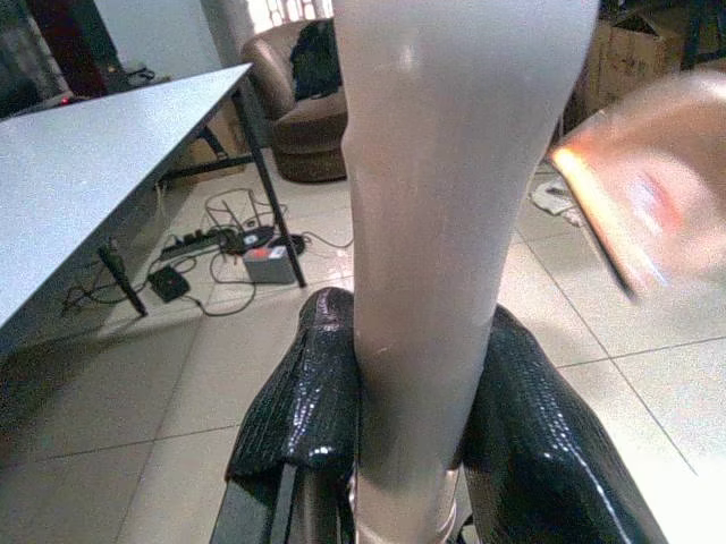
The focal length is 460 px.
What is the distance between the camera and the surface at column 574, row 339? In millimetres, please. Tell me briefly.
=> Along the camera's viewing axis, the surface at column 574, row 339 is 1011 mm out.
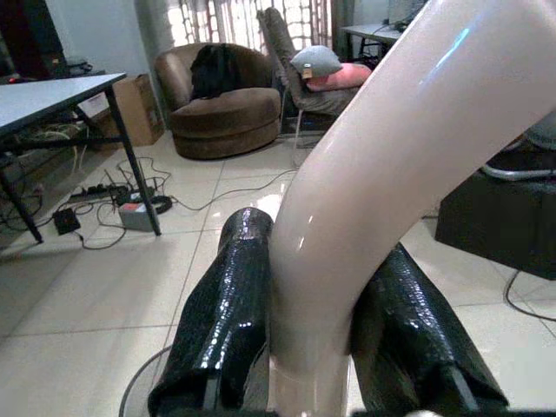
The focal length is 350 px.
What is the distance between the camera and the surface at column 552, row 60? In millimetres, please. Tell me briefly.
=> Along the camera's viewing axis, the surface at column 552, row 60 is 76 mm out.
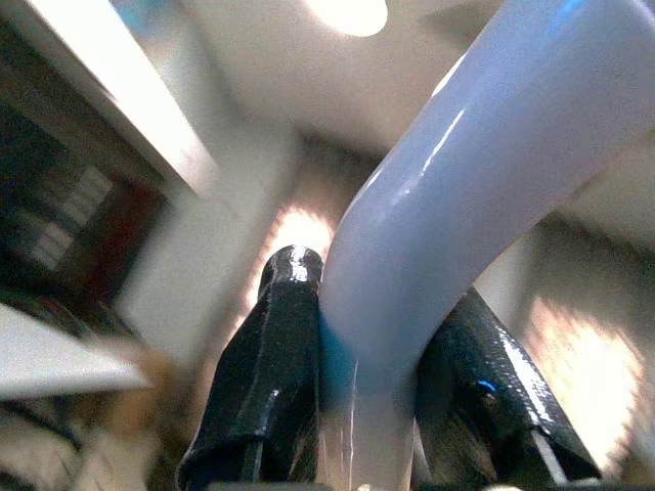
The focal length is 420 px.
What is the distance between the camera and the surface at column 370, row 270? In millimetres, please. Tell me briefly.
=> Along the camera's viewing axis, the surface at column 370, row 270 is 63 mm out.
